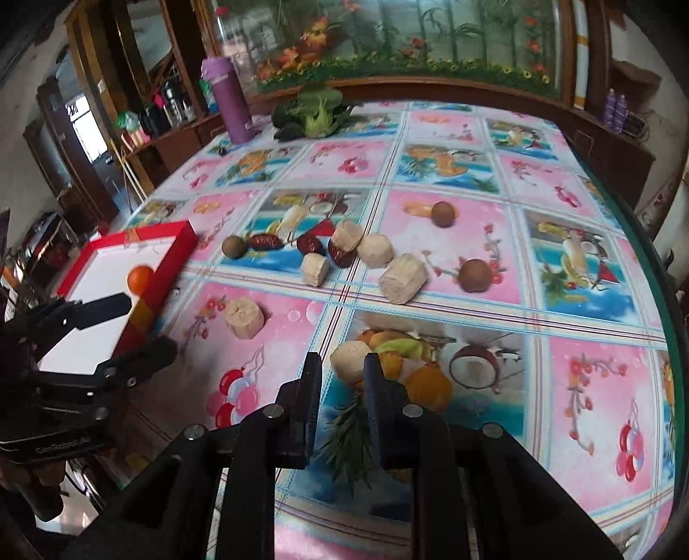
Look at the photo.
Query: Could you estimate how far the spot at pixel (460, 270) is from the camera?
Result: about 178 mm
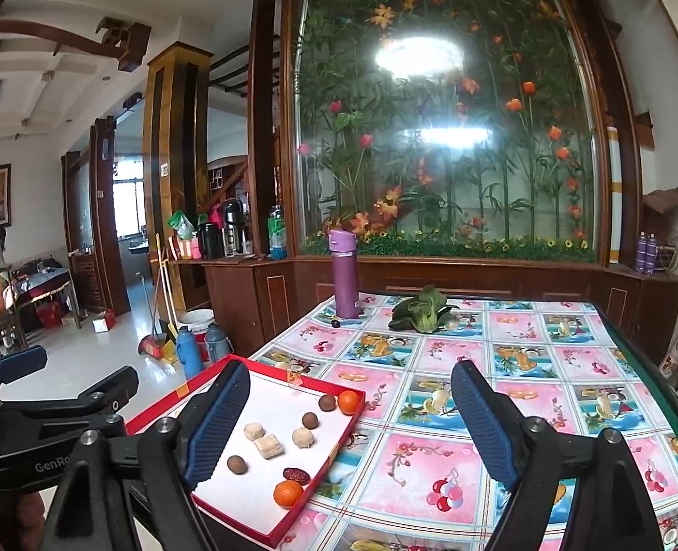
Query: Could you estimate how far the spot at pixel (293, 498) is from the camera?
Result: about 231 mm
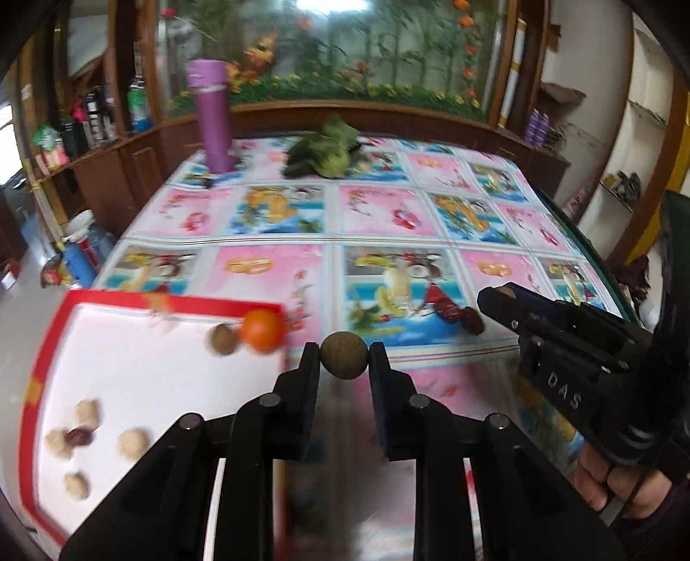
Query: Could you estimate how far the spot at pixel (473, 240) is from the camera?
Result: about 328 mm
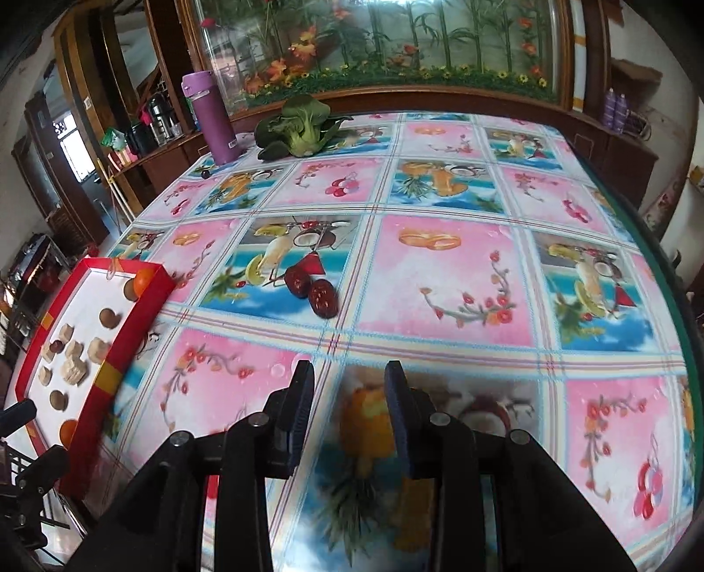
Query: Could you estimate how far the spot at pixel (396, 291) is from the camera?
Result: about 193 mm
